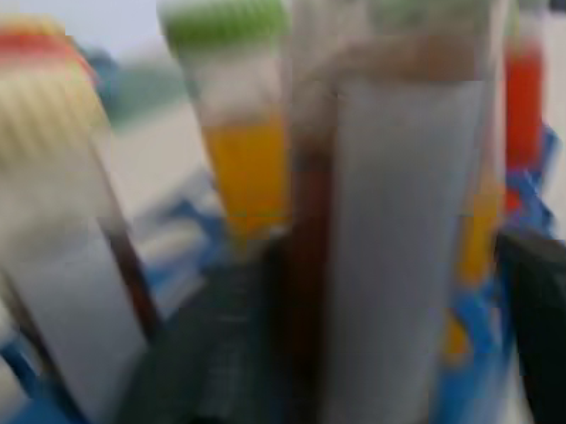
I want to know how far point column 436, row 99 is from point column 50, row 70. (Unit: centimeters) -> approx. 7.7 cm
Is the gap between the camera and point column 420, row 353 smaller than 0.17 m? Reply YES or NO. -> YES
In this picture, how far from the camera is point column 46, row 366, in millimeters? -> approx. 133 mm
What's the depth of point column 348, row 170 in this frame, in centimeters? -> approx. 7.7 cm
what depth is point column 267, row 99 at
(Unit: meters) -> approx. 0.162 m
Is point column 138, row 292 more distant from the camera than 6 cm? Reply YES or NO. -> YES
